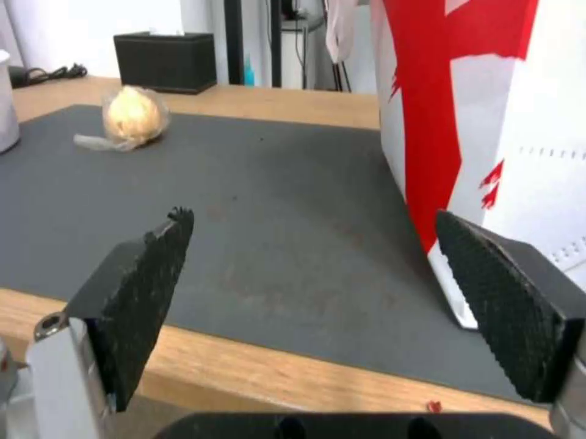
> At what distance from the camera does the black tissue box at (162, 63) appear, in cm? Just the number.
70
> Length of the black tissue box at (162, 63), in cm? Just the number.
23
